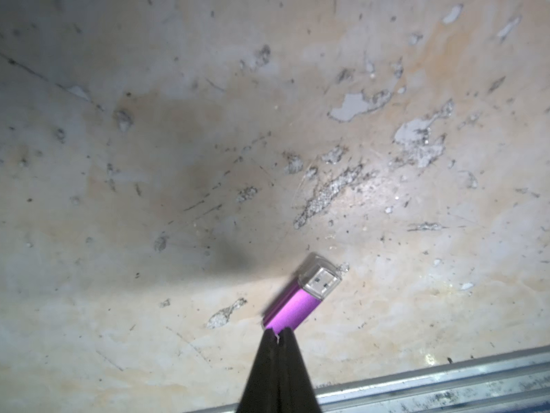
Estimate how far from the lens the purple usb flash drive seen at column 316, row 280 is. Use millimetres. Return JSON.
=> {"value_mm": 118}
From the wrist camera's point of view, how high or low is the purple usb flash drive seen at column 316, row 280 relative to the gripper's aim in millimetres? Return JSON. Positive means up.
=> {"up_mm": 3}
Camera view: the purple usb flash drive seen at column 316, row 280 left or right of the gripper? Return JSON.
=> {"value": "right"}
